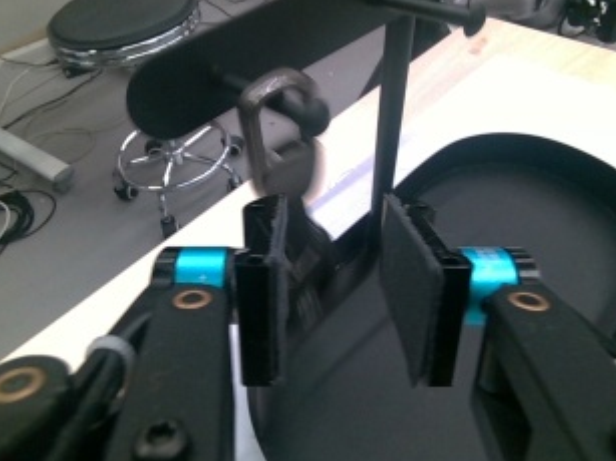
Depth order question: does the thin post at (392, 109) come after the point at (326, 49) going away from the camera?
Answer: yes
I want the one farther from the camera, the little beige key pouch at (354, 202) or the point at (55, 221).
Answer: This photo doesn't show any little beige key pouch.
